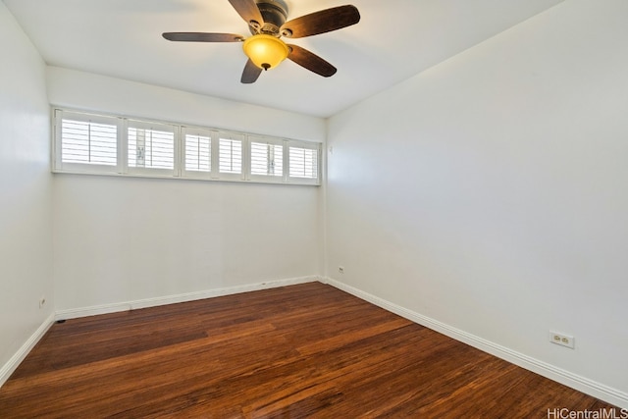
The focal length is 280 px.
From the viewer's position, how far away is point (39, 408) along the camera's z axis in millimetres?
1687

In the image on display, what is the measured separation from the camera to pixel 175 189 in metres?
3.55

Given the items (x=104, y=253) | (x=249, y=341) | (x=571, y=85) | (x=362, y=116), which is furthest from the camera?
(x=362, y=116)

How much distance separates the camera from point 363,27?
2.23m

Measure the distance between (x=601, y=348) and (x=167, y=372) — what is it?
3.04 meters

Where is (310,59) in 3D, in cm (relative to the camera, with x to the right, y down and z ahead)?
(-3, -117, 215)

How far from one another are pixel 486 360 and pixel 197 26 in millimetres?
3608

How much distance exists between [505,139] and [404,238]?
139cm

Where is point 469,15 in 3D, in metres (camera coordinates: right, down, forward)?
(1.18, -1.48, 2.10)

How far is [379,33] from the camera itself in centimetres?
231

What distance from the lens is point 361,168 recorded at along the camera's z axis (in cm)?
381

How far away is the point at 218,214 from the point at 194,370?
6.96ft

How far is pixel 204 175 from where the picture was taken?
12.1 ft

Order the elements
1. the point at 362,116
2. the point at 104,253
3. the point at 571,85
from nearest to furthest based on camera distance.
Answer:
the point at 571,85 < the point at 104,253 < the point at 362,116

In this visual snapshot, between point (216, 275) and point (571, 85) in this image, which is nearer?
point (571, 85)

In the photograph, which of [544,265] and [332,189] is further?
[332,189]

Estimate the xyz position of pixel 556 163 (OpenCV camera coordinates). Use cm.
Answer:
(177, -34, 200)

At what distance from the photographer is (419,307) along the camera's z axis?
118 inches

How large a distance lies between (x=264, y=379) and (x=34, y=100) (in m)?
3.20

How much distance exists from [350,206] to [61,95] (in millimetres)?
3582

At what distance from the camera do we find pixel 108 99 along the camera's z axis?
10.1 ft

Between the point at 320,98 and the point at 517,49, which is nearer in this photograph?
the point at 517,49

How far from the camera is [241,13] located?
1682 mm
